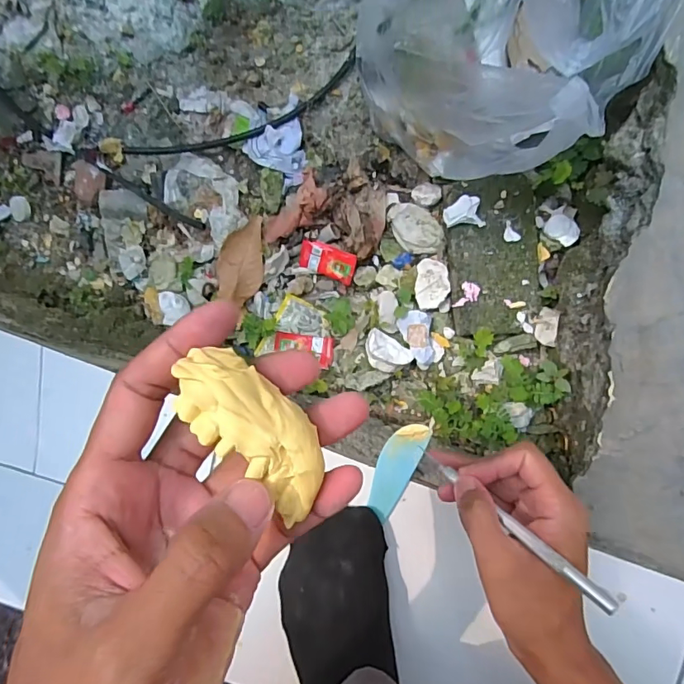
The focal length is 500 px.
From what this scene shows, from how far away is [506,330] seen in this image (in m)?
0.489

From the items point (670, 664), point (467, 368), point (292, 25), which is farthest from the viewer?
point (292, 25)

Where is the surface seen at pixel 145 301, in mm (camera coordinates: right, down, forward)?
(-238, -49, 606)

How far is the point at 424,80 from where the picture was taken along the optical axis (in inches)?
15.98

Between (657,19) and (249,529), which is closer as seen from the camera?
(249,529)

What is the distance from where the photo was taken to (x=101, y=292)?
24.03 inches

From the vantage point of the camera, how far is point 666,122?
370mm

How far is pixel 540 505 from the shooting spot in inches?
11.65

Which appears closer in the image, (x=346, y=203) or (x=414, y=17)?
(x=414, y=17)

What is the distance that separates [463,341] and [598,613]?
0.259 meters

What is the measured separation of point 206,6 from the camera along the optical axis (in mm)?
579

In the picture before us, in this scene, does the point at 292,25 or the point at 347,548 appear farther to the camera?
the point at 292,25

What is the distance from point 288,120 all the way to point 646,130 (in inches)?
13.96

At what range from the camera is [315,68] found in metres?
0.572

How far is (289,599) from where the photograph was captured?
409 millimetres

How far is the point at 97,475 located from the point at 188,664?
69 mm

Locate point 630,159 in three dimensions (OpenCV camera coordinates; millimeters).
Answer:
(231, -146, 399)

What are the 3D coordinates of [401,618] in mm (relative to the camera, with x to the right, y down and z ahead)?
(49, 228, 412)

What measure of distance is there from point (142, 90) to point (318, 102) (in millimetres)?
224

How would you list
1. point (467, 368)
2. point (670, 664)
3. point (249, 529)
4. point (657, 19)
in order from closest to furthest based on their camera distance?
1. point (249, 529)
2. point (657, 19)
3. point (670, 664)
4. point (467, 368)

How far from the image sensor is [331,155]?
22.21 inches

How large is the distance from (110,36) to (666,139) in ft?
2.031

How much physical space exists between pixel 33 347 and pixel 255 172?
297mm
